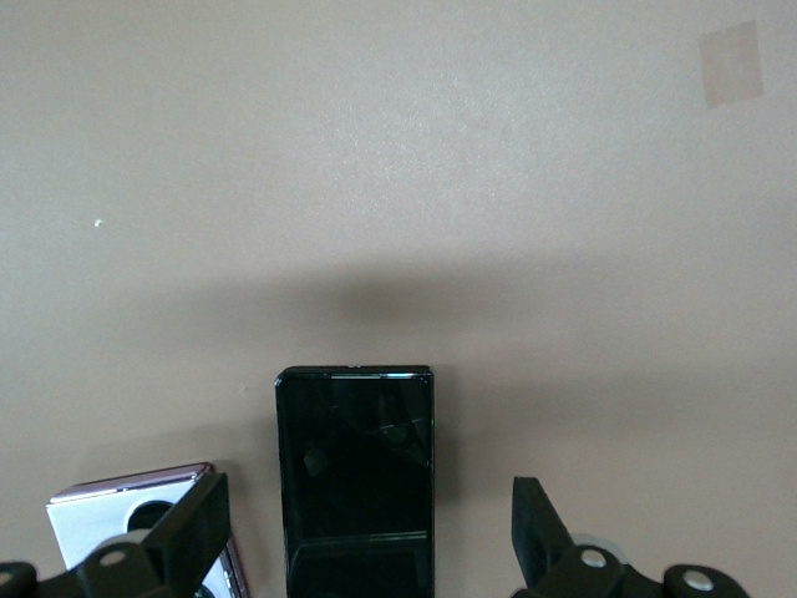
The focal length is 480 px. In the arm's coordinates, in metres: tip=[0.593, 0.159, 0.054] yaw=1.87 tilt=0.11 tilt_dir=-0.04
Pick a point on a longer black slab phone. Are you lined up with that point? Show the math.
Longer black slab phone: at (358, 479)
Spot straight below the gripper: (383, 423)
Offset right in the image ≈ -0.011 m
Offset up in the image ≈ -0.027 m
Image right, in the arm's axes = (cos(yaw), sin(yaw)) = (cos(1.87), sin(1.87)) = (-0.295, 0.956)
Image up, in the arm's axes = (-sin(yaw), cos(yaw)) = (-0.956, -0.295)
Move = offset right × image right + offset up × image up = -0.011 × (-0.295, 0.956) + (-0.027) × (-0.956, -0.295) = (0.029, -0.003) m
Target = tip + move = (0.593, 0.159) + (0.029, -0.003) = (0.622, 0.156) m
Length of the move = √(0.029² + (-0.003)²) = 0.029 m
Lined up (within 0.02 m)? 0.029 ≥ 0.02, so no
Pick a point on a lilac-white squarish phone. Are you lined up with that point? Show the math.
Lilac-white squarish phone: at (131, 516)
Spot straight below the gripper: (383, 423)
Offset right in the image ≈ -0.115 m
Offset up in the image ≈ -0.042 m
Image right, in the arm's axes = (cos(yaw), sin(yaw)) = (cos(1.87), sin(1.87)) = (-0.295, 0.956)
Image up, in the arm's axes = (-sin(yaw), cos(yaw)) = (-0.956, -0.295)
Move = offset right × image right + offset up × image up = -0.115 × (-0.295, 0.956) + (-0.042) × (-0.956, -0.295) = (0.074, -0.098) m
Target = tip + move = (0.593, 0.159) + (0.074, -0.098) = (0.667, 0.061) m
Length of the move = √(0.074² + (-0.098)²) = 0.123 m
Lined up (within 0.02 m)? 0.123 ≥ 0.02, so no
